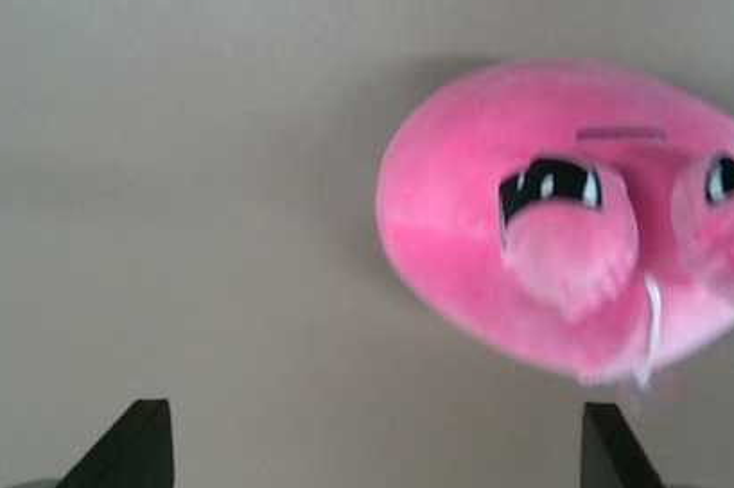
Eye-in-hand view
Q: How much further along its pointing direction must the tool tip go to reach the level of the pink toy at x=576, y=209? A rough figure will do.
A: 0.08 m
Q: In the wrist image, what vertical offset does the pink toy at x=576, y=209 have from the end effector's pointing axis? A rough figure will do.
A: up by 0.04 m
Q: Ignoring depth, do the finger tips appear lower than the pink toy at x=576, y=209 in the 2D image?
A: yes
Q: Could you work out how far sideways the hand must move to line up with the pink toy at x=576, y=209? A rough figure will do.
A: right by 0.07 m
